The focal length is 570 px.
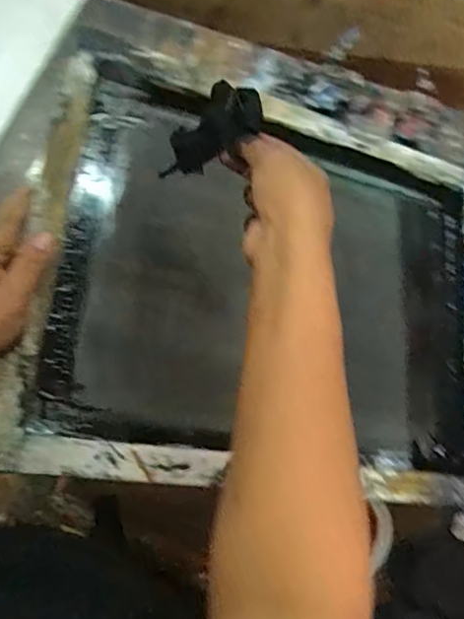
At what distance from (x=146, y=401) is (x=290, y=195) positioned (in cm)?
23.8

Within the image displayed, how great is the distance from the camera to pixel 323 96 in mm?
795

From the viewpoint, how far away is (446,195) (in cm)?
71.8

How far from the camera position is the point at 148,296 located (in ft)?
1.770

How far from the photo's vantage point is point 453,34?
5.925ft

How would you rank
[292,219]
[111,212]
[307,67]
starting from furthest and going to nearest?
1. [307,67]
2. [111,212]
3. [292,219]

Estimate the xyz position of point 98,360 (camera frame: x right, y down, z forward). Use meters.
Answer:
(-0.116, 0.045, 0.509)

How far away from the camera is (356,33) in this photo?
186.3 cm

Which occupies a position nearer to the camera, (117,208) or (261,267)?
(261,267)

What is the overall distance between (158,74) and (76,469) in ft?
1.256

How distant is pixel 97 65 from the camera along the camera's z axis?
550 millimetres

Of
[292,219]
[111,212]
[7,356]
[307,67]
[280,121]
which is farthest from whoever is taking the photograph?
[307,67]

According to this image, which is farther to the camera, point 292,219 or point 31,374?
point 31,374

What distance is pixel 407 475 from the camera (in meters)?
0.556

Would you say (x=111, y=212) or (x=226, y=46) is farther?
(x=226, y=46)

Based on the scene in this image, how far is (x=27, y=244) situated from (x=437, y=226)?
0.496 meters

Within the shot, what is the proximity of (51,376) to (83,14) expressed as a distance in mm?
625

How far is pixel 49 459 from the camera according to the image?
17.54 inches

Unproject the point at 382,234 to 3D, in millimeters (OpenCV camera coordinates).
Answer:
(173, -86, 636)

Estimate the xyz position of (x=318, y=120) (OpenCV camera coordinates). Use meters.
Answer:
(0.099, -0.213, 0.638)

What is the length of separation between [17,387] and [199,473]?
16.1 centimetres

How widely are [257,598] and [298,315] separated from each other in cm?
15.9

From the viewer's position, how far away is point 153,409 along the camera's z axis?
1.657ft
